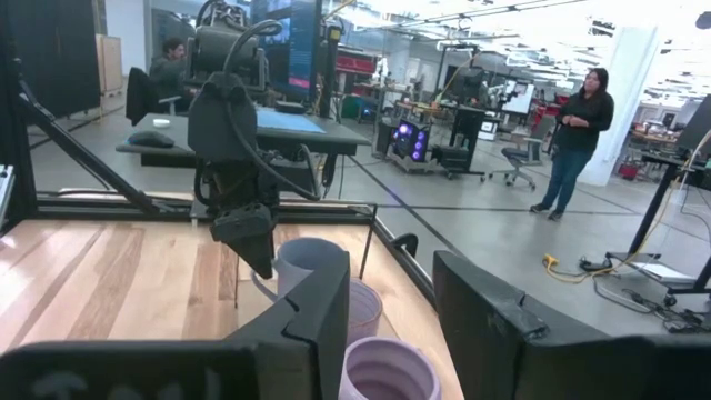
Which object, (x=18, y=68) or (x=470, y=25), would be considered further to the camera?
(x=470, y=25)

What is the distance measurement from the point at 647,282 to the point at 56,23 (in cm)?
562.3

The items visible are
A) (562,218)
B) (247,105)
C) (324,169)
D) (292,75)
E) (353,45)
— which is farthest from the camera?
(353,45)

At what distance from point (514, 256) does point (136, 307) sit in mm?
2825

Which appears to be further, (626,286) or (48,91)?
(48,91)

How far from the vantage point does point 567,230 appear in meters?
3.55

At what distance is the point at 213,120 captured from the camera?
327 millimetres

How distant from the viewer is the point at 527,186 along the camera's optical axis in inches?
194.51

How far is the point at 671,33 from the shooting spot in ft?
14.65

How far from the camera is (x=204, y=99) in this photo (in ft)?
1.05

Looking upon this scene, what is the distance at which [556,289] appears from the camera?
2.45m

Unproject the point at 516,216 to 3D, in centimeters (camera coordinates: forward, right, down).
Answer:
(374.4, 166.2, 14.5)

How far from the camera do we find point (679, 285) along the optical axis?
7.967 ft

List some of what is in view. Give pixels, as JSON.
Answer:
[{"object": "seated person", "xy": [172, 61]}]

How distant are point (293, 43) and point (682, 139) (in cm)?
282.7

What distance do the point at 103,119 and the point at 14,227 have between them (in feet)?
15.16

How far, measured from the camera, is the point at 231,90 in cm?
32.4

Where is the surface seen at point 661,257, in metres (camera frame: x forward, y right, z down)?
(3.040, 2.602, 0.469)
